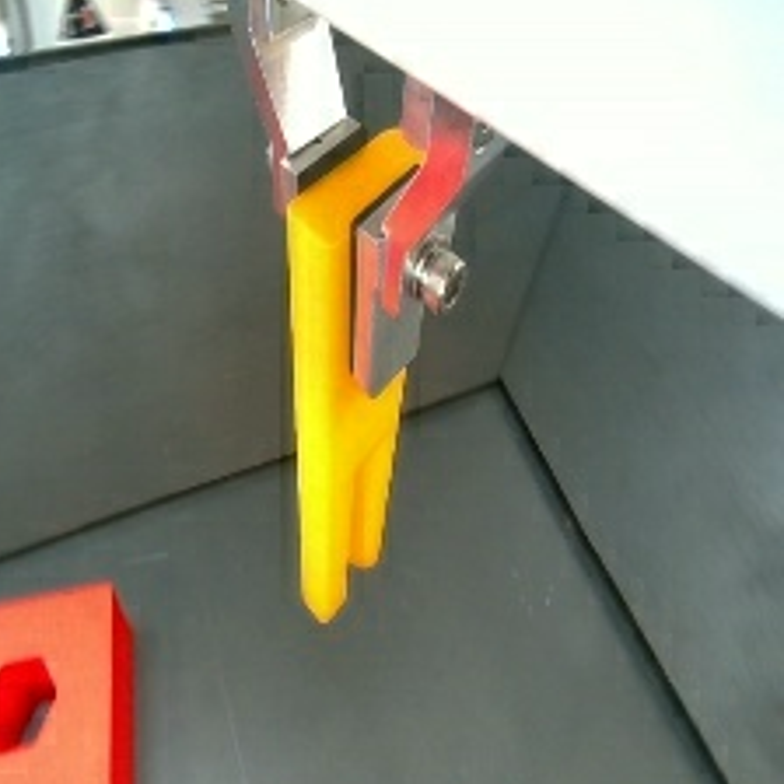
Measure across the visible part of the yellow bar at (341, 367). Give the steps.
True span ≈ 15.9 cm
Opposite edges: (325, 621), (355, 157)
Span in the image = √((355 − 325)² + (621 − 157)²) = 465 px
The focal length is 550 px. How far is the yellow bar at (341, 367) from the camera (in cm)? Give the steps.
Distance = focal length × true span / span in the image = 550 × 15.9 / 465 = 18.8 cm
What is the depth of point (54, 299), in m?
0.328
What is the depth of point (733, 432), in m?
0.327
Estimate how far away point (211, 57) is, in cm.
33.4
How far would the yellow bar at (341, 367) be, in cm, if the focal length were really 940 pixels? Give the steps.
Distance = focal length × true span / span in the image = 940 × 15.9 / 465 = 32.1 cm
